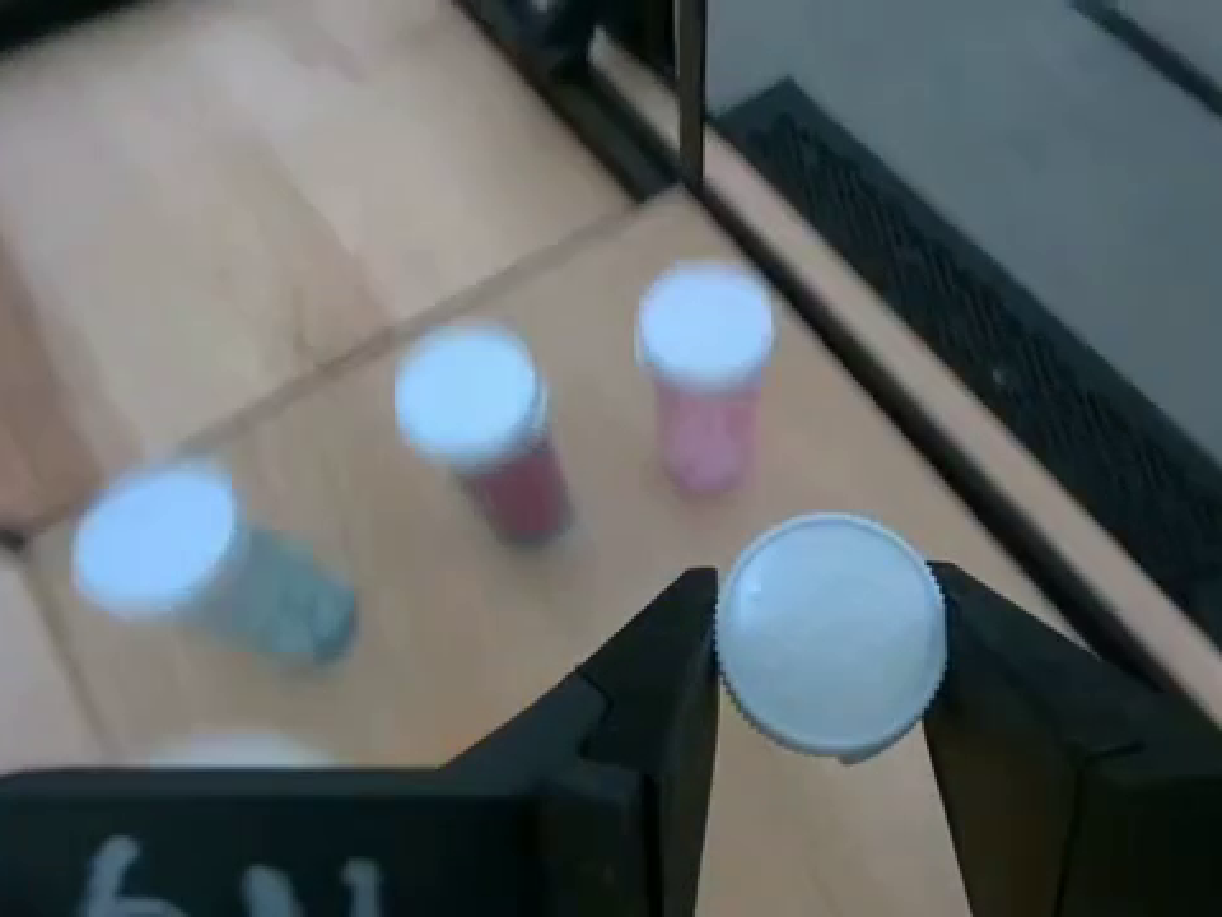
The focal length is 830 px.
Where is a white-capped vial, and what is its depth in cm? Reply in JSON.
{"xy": [833, 635], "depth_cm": 8.8}
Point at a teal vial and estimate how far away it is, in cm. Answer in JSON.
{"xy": [207, 571], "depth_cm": 13.3}
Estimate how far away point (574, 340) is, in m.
0.23
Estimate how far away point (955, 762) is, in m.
0.09
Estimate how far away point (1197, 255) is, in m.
1.35
